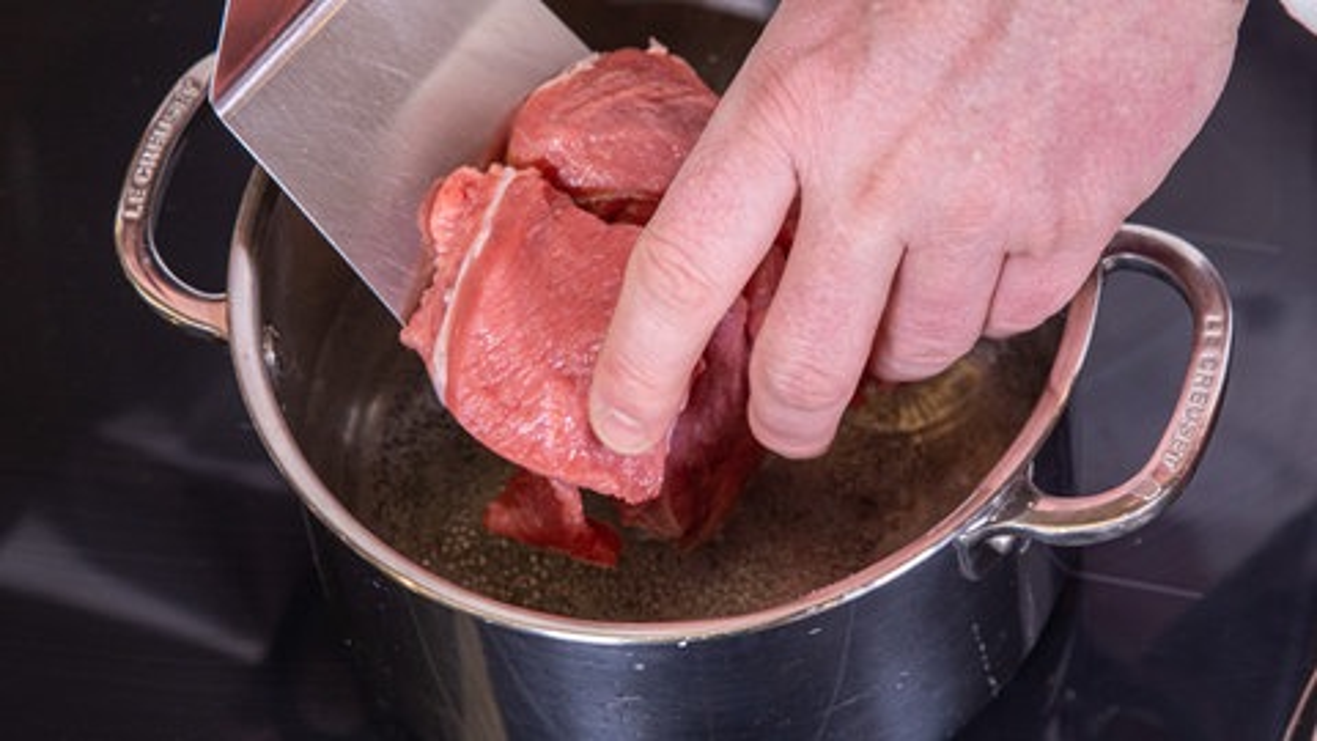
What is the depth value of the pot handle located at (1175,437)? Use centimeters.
71.3 cm
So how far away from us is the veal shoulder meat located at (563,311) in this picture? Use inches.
28.8 in
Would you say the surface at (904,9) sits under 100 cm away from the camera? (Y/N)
Y
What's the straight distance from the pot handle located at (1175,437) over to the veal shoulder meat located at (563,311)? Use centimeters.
13.8 cm
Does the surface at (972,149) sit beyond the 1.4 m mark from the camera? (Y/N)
N
